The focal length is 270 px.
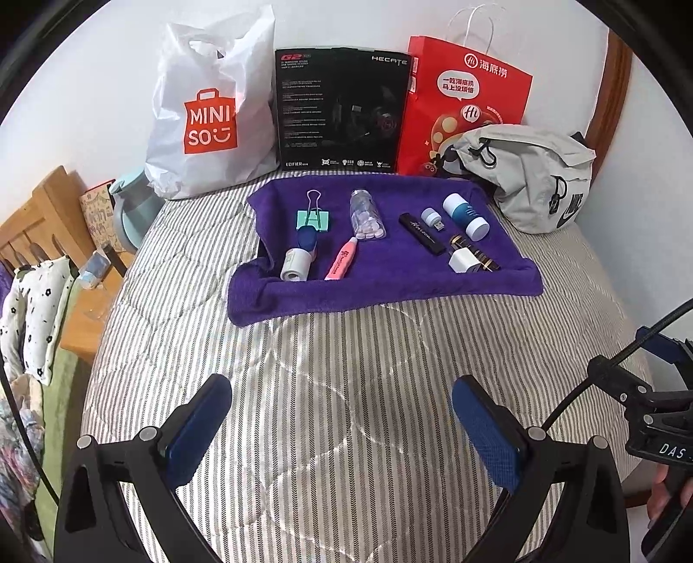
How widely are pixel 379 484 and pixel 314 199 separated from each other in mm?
364

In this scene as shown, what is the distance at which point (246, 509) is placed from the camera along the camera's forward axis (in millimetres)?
159

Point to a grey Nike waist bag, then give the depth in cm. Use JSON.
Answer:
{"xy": [533, 178], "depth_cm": 30.2}

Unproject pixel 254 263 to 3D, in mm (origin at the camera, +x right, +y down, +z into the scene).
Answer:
(-88, -37, 256)

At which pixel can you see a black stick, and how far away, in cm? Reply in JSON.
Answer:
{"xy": [422, 232], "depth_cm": 33.4}

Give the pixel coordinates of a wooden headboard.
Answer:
(39, 217)

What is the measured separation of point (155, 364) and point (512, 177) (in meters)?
0.548

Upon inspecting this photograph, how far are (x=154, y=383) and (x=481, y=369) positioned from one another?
0.342 meters

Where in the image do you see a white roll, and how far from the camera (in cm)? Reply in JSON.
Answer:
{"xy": [296, 264], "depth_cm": 27.2}

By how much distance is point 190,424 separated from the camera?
0.232 ft

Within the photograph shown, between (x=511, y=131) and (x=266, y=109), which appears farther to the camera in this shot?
(x=266, y=109)

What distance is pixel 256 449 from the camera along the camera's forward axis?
0.633ft

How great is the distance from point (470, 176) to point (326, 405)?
472 millimetres

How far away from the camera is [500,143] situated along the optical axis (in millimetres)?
307

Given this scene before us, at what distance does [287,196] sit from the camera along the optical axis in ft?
1.190

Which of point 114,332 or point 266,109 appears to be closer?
point 114,332

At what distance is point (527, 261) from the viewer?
0.280 m

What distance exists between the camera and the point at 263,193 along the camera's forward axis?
13.57 inches

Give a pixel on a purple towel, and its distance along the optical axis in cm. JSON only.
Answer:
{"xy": [390, 286], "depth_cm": 26.1}

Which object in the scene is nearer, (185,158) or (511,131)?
(511,131)

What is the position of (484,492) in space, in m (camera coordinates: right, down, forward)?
(0.129, 0.175, 0.168)

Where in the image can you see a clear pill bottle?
(366, 215)

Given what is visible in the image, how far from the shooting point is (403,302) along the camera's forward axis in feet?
0.943
